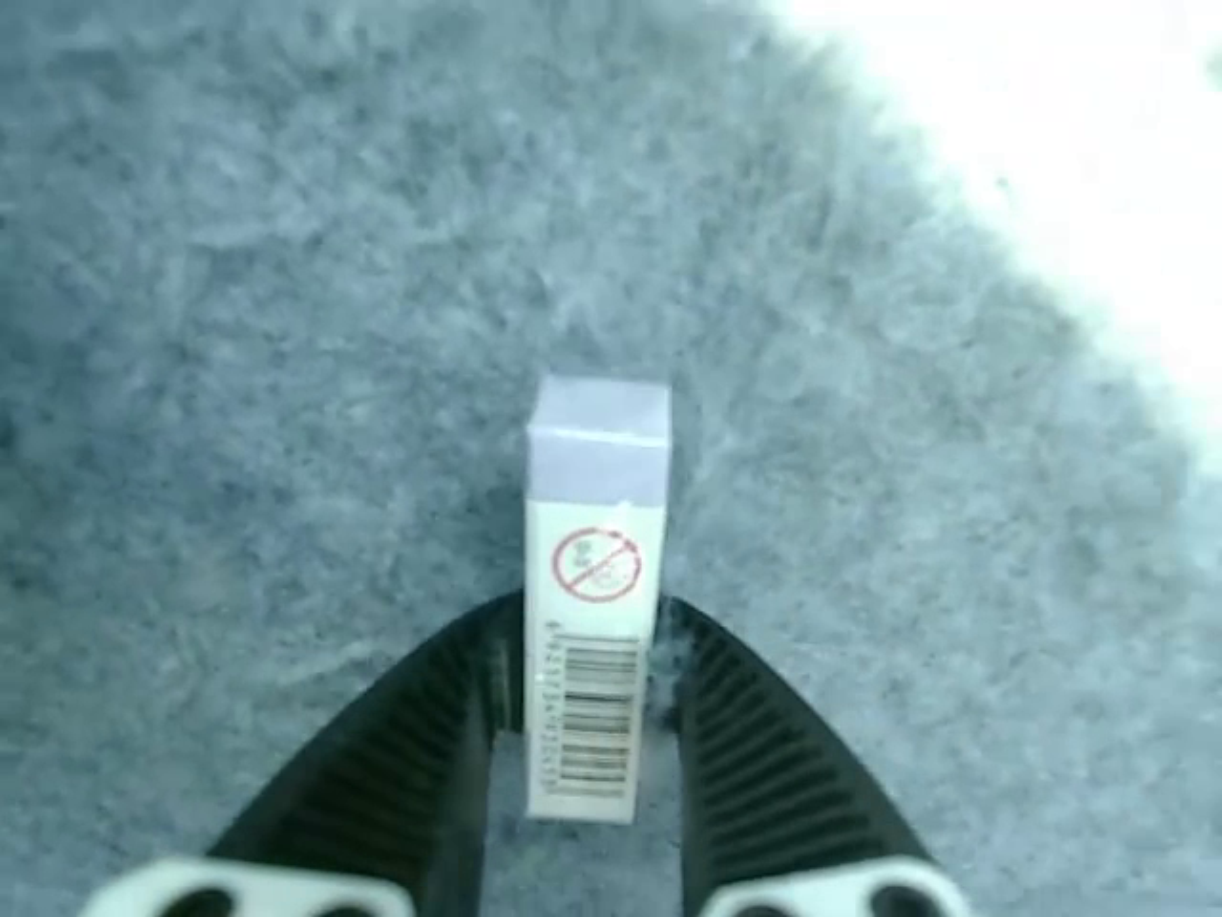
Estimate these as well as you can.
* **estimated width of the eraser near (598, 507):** 0.6 inches
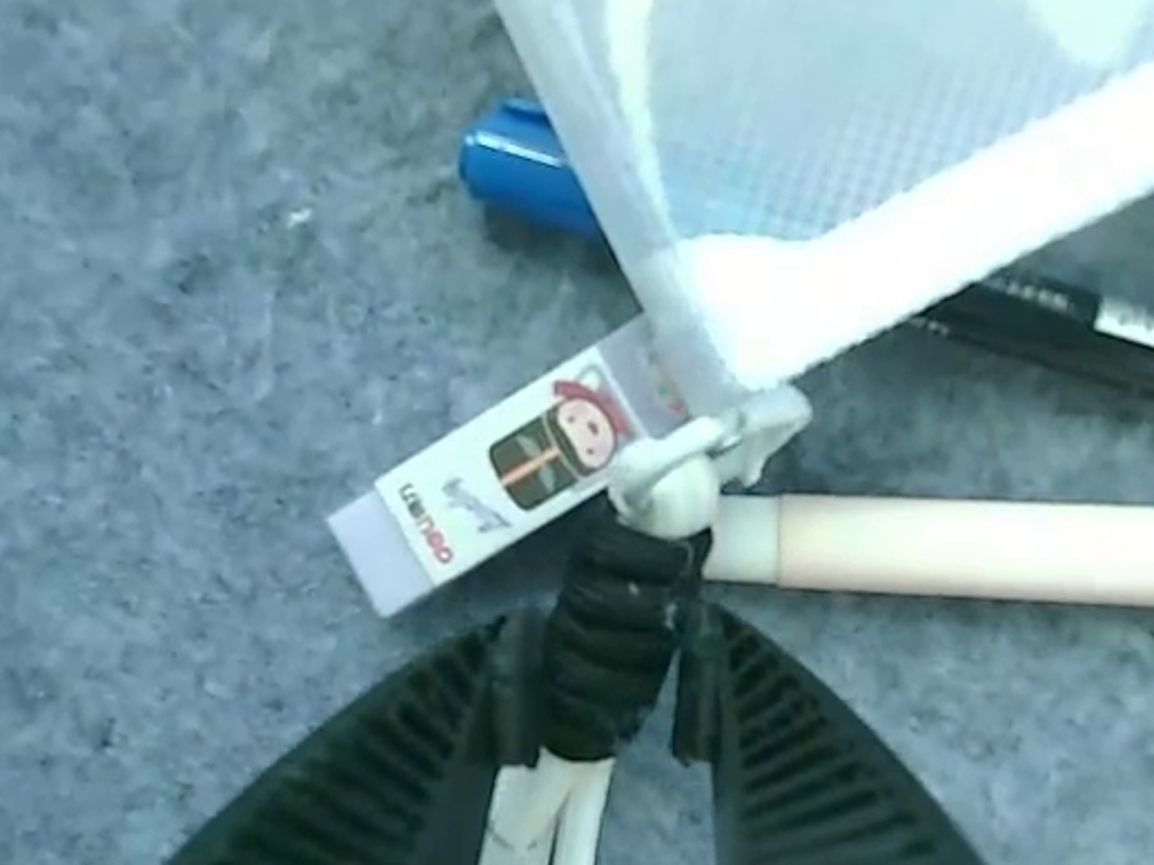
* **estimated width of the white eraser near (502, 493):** 0.6 inches
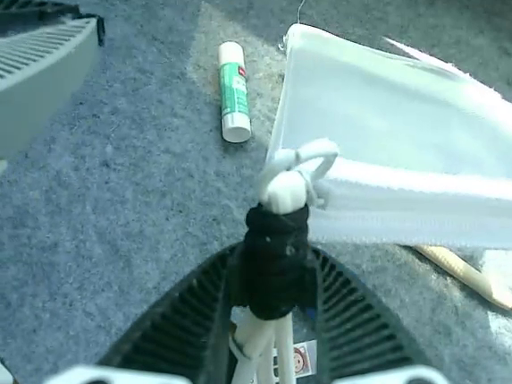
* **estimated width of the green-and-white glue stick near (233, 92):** 0.8 inches
